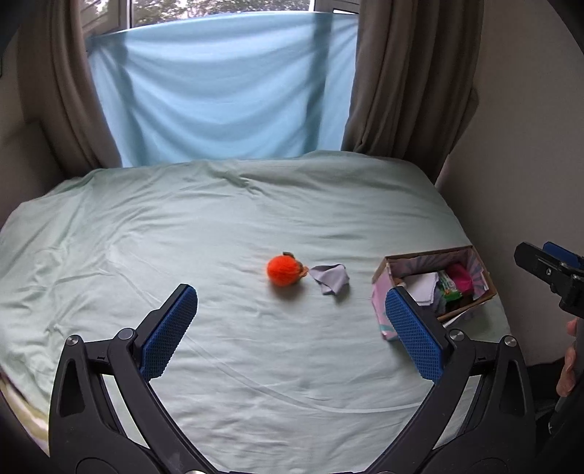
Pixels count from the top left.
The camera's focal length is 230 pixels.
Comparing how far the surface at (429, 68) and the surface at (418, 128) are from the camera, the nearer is the surface at (429, 68).
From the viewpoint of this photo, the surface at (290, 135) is 41.4 in away.
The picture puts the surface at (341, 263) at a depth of 22.4 in.
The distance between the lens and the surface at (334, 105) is 37.3 in.
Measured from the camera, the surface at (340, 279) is 19.7 in away.
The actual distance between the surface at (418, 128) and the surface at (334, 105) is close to 16.3 in.
